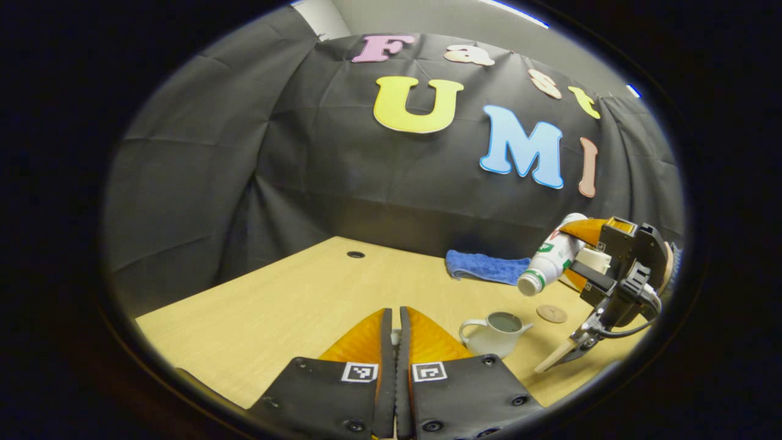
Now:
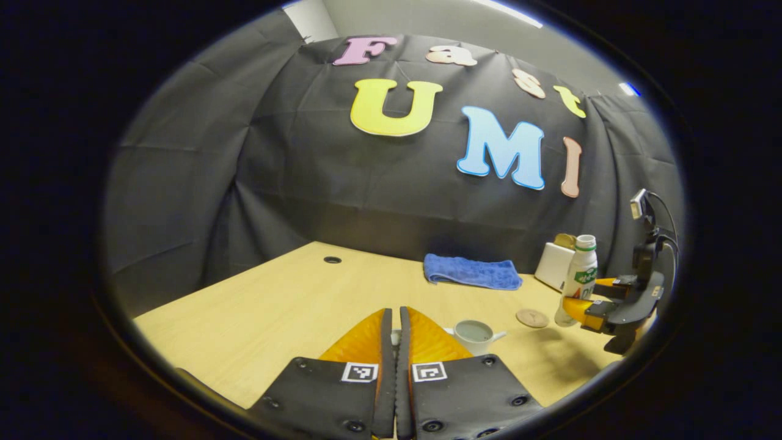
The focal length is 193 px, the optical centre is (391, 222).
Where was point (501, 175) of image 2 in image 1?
[522, 173]
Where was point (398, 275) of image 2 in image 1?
[421, 271]
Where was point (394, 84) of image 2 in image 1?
[415, 81]
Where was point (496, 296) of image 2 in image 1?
[517, 292]
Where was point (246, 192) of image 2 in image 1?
[266, 186]
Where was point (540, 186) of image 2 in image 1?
[559, 185]
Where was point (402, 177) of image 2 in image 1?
[426, 173]
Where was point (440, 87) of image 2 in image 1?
[461, 85]
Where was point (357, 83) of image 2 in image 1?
[378, 80]
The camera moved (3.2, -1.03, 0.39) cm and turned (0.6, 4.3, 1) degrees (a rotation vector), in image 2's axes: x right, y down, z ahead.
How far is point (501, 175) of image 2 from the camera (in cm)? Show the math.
In image 1: (522, 173)
Lens distortion: too large to triangulate
Depth by eye ≈ 62.0 cm
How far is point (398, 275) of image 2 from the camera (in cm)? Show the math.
In image 1: (421, 271)
Lens distortion: too large to triangulate
Depth by eye ≈ 55.7 cm
